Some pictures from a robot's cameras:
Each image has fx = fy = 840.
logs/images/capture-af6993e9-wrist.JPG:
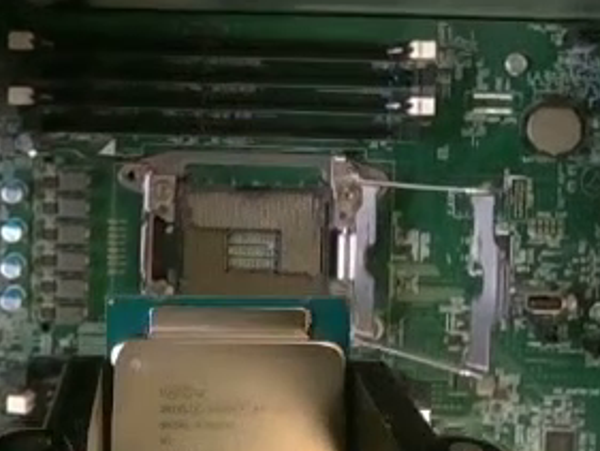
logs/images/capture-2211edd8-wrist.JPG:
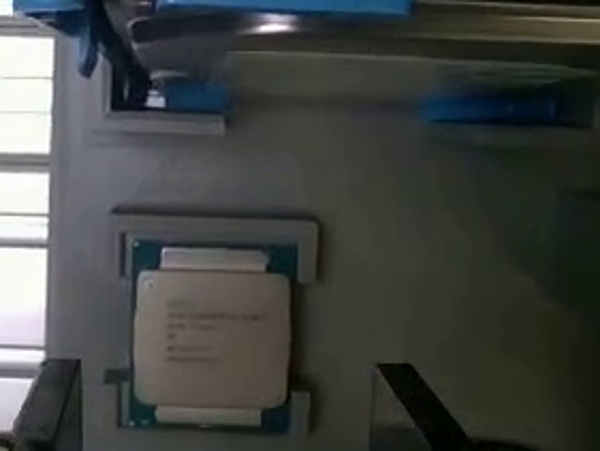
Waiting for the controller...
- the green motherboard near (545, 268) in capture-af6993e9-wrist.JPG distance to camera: 344 mm
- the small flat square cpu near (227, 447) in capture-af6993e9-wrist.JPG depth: 140 mm
